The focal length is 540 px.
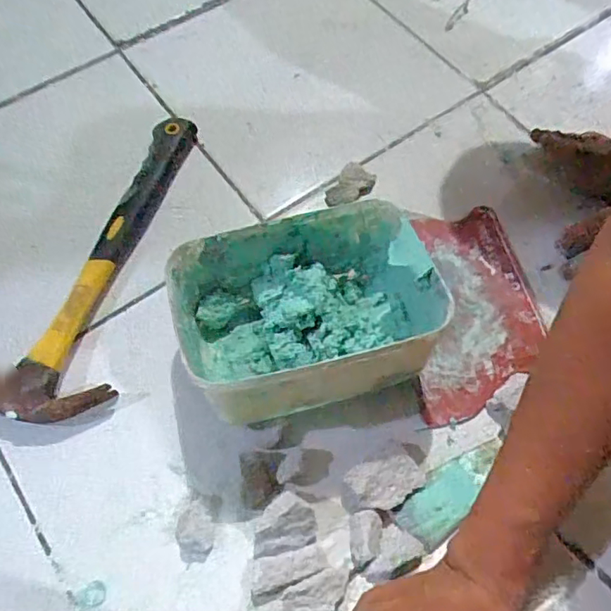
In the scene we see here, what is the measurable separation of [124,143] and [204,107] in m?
0.095

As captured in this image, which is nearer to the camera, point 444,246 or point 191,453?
point 191,453

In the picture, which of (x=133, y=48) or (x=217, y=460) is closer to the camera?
(x=217, y=460)

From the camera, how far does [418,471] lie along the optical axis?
1.388 ft

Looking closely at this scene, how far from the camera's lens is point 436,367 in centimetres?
46.2

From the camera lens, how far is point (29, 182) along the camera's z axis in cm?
54.9

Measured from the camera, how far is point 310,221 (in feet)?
1.443

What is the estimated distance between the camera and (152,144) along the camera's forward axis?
21.49 inches

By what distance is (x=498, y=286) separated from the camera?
1.624ft

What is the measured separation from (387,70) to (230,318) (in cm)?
35.5

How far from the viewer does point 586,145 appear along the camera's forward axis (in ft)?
1.853

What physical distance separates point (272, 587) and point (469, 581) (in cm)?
14.6

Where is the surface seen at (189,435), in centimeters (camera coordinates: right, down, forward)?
(-9.3, 10.5, 43.1)

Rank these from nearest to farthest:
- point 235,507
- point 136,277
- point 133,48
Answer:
1. point 235,507
2. point 136,277
3. point 133,48

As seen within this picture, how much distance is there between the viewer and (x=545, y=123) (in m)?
0.578

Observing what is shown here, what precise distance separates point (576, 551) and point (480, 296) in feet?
0.710

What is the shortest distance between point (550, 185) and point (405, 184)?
149mm

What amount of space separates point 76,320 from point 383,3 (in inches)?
19.94

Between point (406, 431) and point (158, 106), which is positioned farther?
point (158, 106)

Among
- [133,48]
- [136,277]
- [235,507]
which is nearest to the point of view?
[235,507]

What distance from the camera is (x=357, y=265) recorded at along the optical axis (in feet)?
1.578

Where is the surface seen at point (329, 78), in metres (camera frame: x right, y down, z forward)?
(0.028, -0.257, 0.607)

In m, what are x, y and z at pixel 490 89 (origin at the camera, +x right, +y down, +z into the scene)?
(0.211, -0.246, 0.609)
